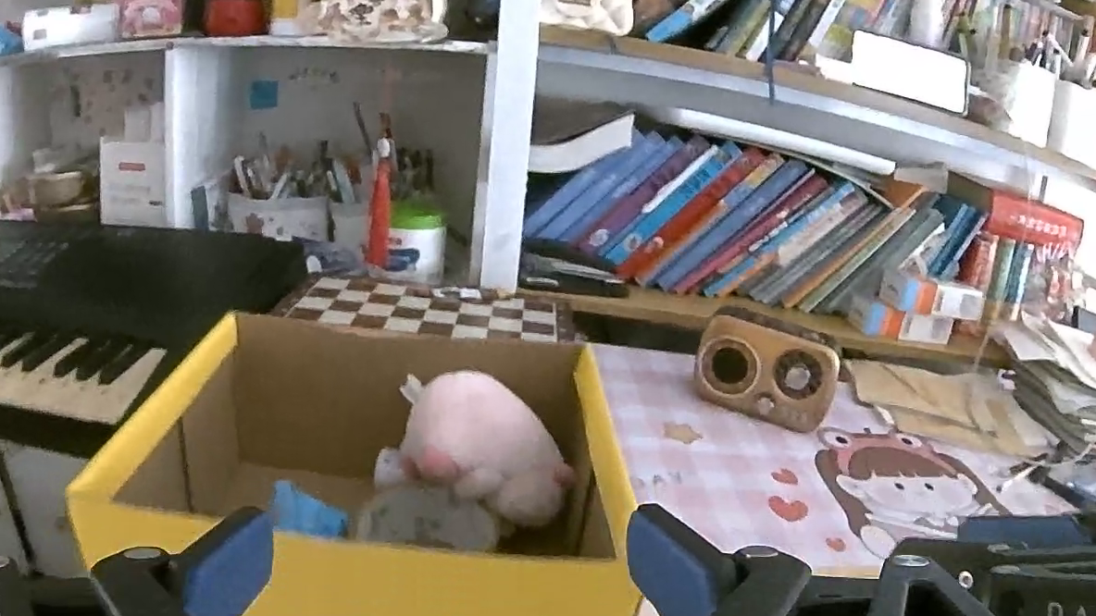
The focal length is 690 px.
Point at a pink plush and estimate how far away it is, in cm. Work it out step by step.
Location: (473, 439)
Endpoints: (460, 499), (508, 388)
Size in pixels = √((508 - 460)² + (499 - 388)²) = 121 px
Actual size ≈ 6.9 cm
Distance = focal length × actual size / size in pixels = 690 × 6.9 / 121 = 39.3 cm
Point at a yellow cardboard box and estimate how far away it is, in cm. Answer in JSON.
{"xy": [272, 398], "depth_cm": 45.9}
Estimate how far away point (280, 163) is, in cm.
92.0
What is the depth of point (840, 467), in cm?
53.7
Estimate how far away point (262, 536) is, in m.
0.123
